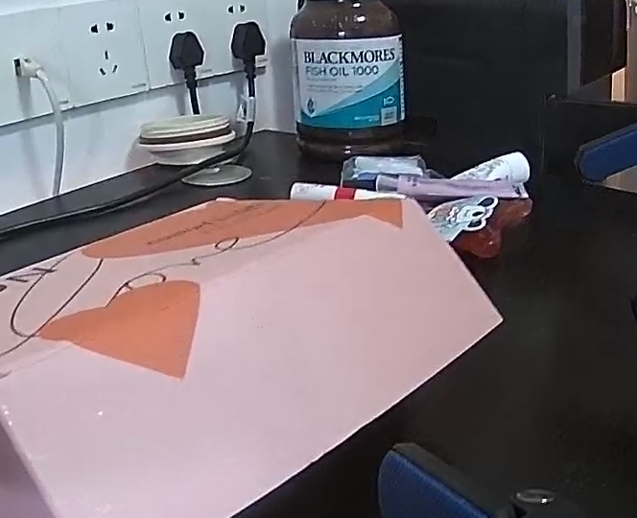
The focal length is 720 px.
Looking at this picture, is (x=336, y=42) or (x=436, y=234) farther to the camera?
(x=336, y=42)

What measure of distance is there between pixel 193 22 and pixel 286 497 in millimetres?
540

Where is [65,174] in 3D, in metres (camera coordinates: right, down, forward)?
(-0.214, -0.074, 0.583)

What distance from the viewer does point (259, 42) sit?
72.2 centimetres

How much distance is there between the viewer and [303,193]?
19.37 inches

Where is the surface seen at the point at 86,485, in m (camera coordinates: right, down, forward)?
(-0.049, 0.050, 0.145)

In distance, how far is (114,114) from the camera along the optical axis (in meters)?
0.611

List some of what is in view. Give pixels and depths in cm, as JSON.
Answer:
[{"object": "black desk", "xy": [581, 344], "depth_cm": 32.4}]

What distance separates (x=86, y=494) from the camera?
0.472ft

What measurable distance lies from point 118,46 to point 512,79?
0.351 metres

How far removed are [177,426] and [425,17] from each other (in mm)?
554

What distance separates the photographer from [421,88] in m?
0.663

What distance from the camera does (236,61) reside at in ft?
2.347

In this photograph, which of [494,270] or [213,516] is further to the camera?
[494,270]

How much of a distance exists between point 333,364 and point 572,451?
0.375ft

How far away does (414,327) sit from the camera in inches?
8.89

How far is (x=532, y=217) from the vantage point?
0.492 meters

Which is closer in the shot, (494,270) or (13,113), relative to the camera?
(494,270)
